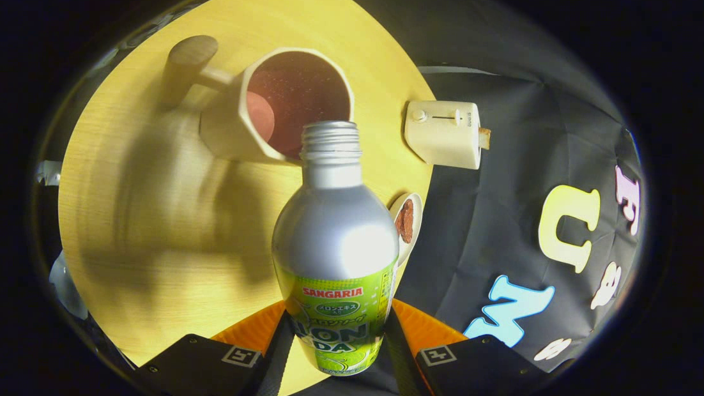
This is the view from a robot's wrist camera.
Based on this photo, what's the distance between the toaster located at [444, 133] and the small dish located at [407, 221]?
Approx. 0.264 m.
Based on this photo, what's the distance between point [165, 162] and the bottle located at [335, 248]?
Approx. 0.220 m.
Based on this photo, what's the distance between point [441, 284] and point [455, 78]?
Approx. 1.007 m.
